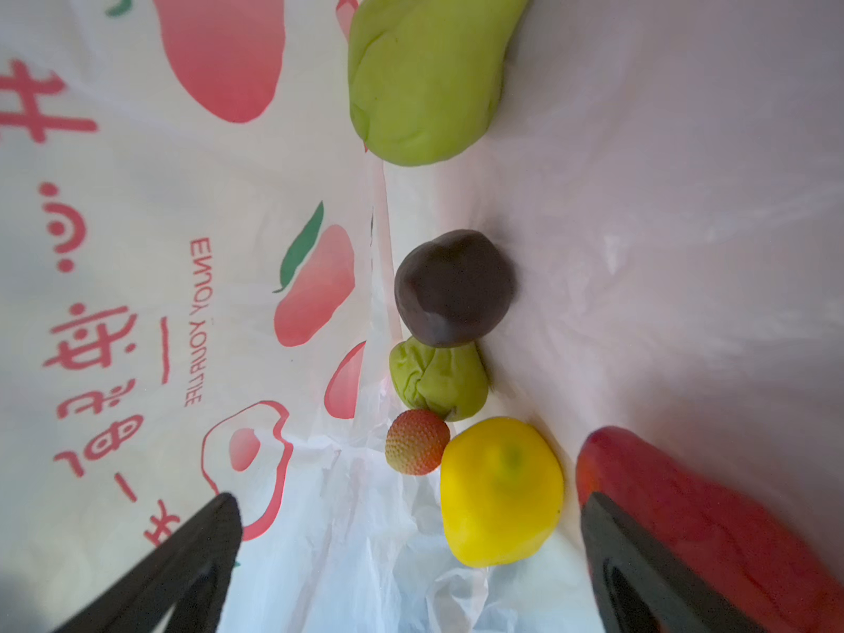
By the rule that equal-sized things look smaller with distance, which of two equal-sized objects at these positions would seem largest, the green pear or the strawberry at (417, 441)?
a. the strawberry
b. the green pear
b.
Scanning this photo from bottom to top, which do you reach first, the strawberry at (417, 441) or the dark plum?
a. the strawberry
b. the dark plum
a.
